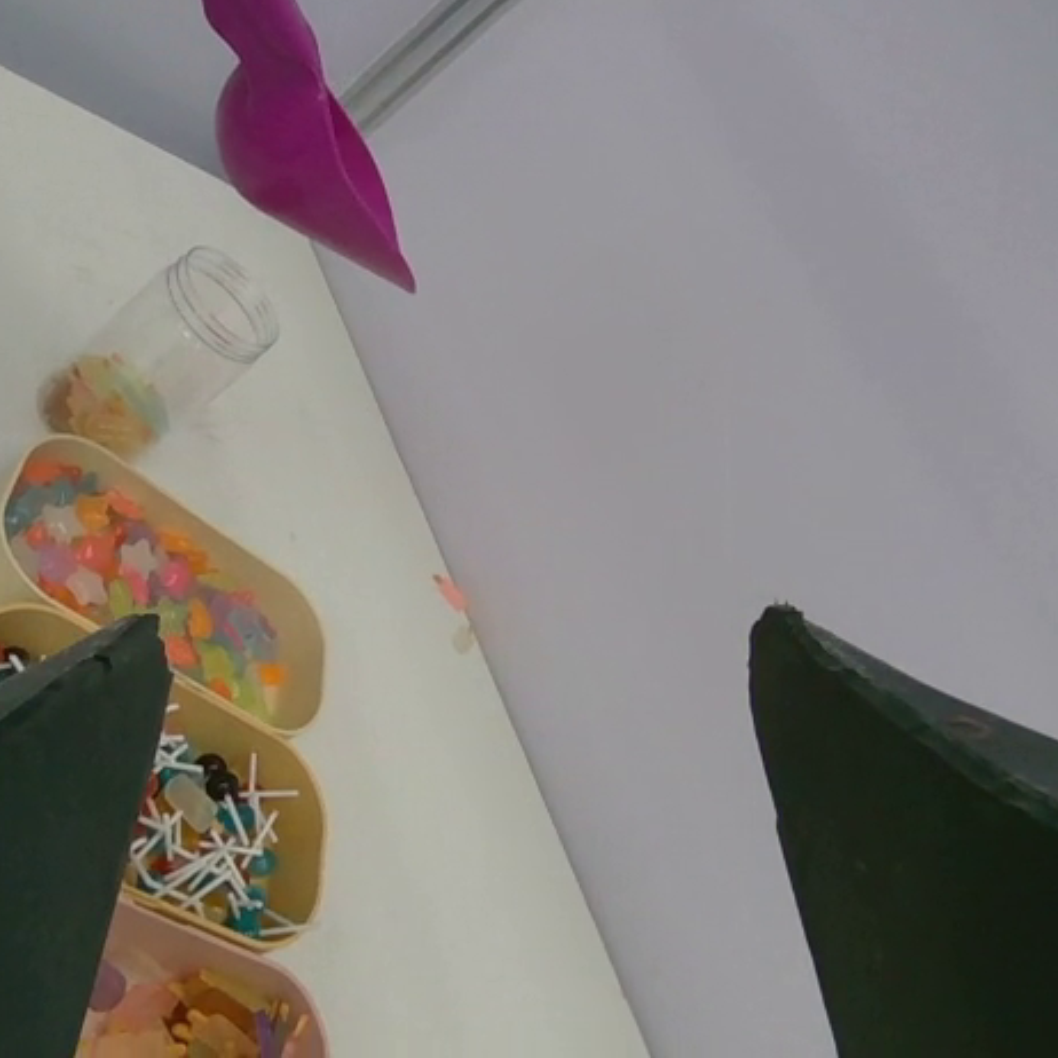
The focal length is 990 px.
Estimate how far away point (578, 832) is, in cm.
71.6
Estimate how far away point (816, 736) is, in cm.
12.1
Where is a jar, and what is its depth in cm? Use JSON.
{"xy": [195, 326], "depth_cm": 47.7}
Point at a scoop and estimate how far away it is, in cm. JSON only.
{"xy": [296, 159], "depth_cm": 31.2}
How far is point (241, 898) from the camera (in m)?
0.43
